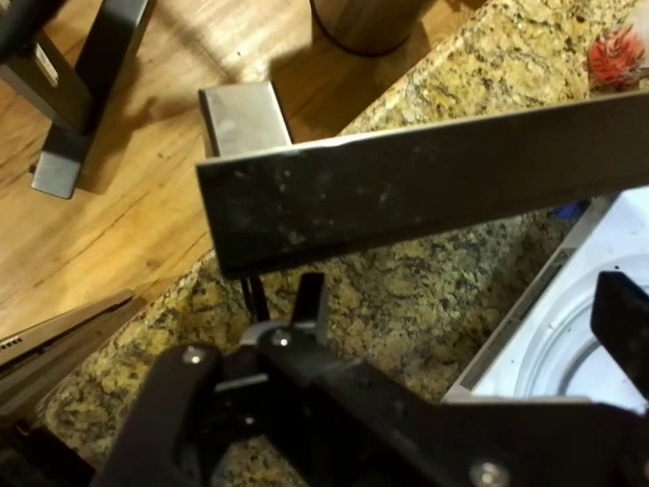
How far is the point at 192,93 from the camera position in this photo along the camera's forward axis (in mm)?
1254

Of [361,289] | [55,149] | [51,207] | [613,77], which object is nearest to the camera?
[361,289]

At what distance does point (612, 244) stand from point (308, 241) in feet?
1.30

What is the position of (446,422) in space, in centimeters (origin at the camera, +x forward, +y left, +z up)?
(7.9, -2.0, -2.9)

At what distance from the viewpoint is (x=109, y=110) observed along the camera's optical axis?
3.970 feet

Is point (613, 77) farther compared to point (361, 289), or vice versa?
point (613, 77)

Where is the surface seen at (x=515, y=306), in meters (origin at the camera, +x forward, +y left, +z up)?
(0.438, -0.174, -0.057)

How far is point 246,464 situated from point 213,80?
3.461 ft

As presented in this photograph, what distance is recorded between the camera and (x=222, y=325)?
41.3 centimetres

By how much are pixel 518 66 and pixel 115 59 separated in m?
0.94

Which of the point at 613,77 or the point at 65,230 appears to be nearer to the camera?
the point at 613,77

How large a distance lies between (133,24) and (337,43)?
49.7 centimetres

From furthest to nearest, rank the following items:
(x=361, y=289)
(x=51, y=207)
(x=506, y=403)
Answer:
(x=51, y=207), (x=361, y=289), (x=506, y=403)

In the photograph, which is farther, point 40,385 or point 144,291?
point 144,291

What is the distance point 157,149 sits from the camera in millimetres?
1235

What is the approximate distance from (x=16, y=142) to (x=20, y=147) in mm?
13

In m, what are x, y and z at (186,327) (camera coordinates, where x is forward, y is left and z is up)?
(0.407, 0.109, -0.067)

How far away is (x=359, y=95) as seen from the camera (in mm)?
1344

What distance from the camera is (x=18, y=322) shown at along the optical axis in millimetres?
1169

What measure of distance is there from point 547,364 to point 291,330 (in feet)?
1.18

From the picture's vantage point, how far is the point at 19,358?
465mm

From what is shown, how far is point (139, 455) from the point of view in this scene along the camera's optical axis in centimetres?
8.4

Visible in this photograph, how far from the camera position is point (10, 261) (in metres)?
1.17
